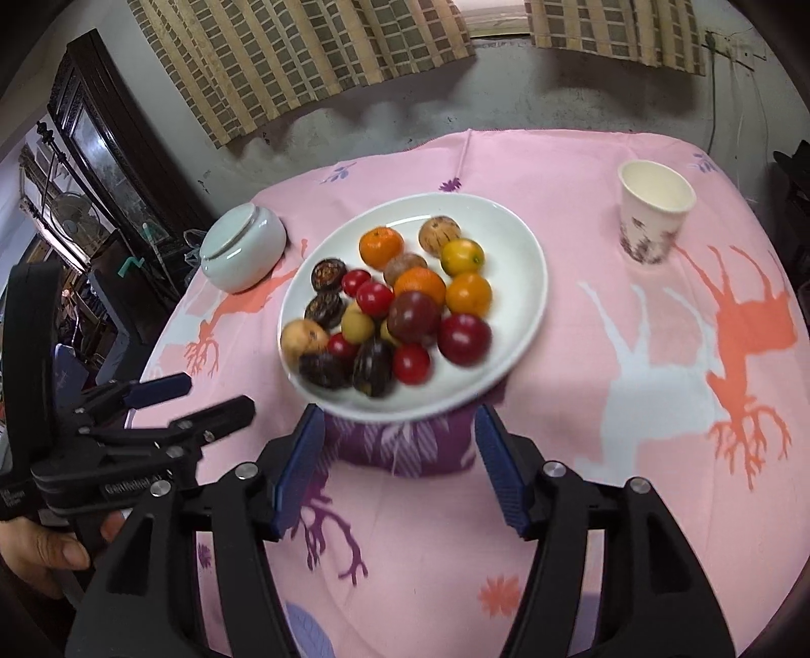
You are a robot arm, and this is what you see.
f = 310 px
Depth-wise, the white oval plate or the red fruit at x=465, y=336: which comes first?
The red fruit
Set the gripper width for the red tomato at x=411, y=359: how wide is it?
28mm
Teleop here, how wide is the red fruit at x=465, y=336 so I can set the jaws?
38mm
